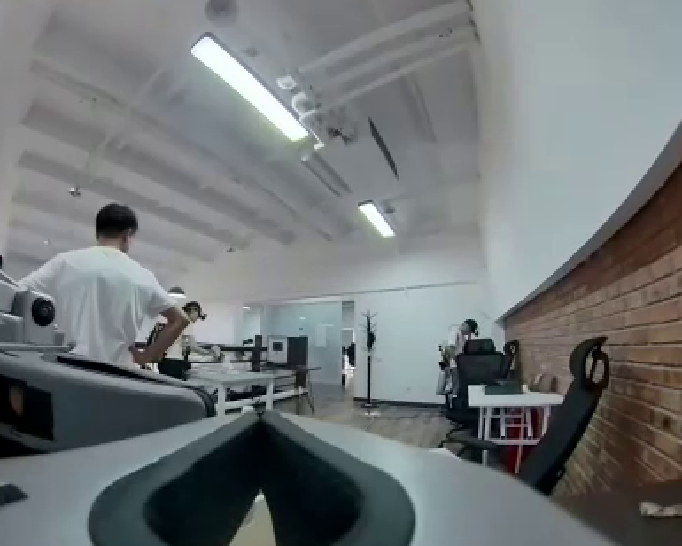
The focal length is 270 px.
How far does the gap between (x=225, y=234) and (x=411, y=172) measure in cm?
395.8

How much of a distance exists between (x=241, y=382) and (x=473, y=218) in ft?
15.106

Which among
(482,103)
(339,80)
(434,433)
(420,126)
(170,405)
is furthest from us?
(434,433)

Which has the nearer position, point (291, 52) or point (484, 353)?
point (291, 52)

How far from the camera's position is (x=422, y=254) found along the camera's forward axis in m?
5.251

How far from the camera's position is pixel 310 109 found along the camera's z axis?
1.859 m

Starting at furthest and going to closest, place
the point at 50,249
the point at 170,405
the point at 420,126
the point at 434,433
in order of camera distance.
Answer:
the point at 50,249 → the point at 434,433 → the point at 420,126 → the point at 170,405

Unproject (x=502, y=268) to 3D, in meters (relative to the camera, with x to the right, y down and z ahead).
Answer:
(1.877, -0.058, 3.056)

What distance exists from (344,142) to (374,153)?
32.6 cm

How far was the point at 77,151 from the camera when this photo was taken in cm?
241.1

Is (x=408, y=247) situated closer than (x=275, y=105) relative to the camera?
No

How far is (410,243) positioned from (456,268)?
989 mm

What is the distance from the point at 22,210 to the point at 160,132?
13.748ft

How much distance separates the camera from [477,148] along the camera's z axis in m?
2.950

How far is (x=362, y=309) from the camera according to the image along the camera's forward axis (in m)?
5.454

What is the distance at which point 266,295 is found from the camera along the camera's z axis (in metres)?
6.049

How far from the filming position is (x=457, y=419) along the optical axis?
2460 millimetres

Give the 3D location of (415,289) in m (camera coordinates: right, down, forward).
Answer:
(1.406, 0.309, 5.156)

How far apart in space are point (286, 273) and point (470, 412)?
15.545 ft

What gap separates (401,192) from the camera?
12.805ft

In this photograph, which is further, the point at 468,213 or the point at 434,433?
the point at 468,213

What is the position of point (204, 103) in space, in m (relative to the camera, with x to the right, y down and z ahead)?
(-1.312, -1.809, 2.259)

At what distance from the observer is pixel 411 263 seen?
5293 mm
